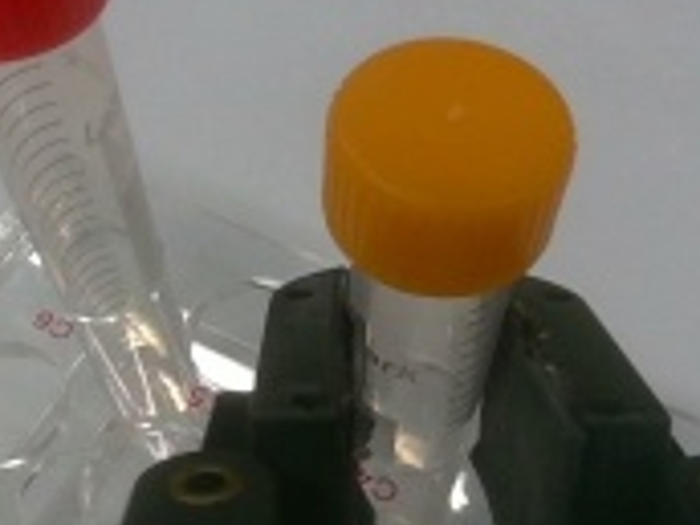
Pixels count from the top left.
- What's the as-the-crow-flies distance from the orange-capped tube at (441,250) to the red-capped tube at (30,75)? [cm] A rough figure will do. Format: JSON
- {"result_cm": 5}
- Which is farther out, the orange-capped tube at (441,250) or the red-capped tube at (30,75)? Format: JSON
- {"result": "red-capped tube"}
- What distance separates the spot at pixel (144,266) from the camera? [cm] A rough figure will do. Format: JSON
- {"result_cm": 12}
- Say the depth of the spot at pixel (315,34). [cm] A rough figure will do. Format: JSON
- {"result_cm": 26}
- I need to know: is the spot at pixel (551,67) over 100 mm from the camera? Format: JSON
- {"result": true}
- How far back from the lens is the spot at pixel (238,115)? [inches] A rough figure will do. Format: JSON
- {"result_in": 9}
